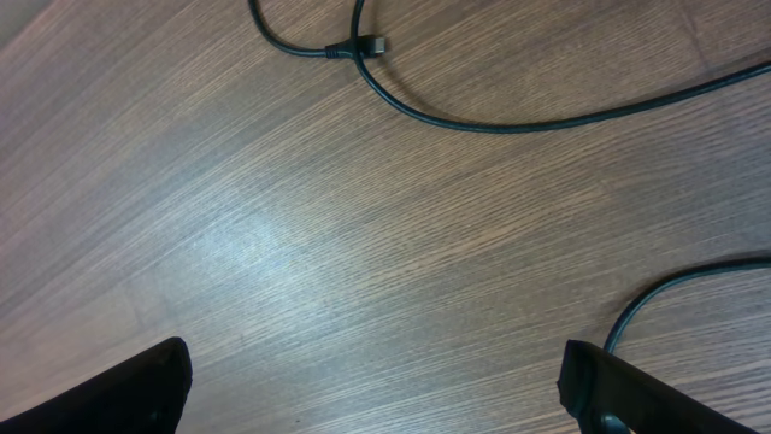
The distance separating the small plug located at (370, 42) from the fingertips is 0.244m.
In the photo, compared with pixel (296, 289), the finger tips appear lower.
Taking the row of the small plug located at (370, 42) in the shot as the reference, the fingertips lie below it.
